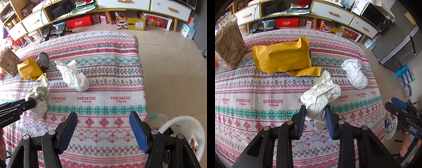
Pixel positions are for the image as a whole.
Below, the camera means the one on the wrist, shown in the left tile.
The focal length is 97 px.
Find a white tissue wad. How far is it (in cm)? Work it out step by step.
Position in the image: (73, 76)
Opposite edges: (64, 62), (84, 91)
Span in pixels = √((84 - 64)² + (91 - 62)²) = 35 px
Physical span ≈ 7.0 cm
Depth = focal length × physical span / span in pixels = 97 × 7.0 / 35 = 19.4 cm
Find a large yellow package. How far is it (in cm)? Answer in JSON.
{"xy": [28, 70], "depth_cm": 20.8}
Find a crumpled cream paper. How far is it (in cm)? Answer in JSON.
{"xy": [38, 98], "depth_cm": 18.3}
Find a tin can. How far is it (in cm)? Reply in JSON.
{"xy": [44, 61], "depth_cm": 23.7}
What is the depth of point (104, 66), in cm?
22.8
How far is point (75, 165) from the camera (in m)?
0.139
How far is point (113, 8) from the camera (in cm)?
66.2
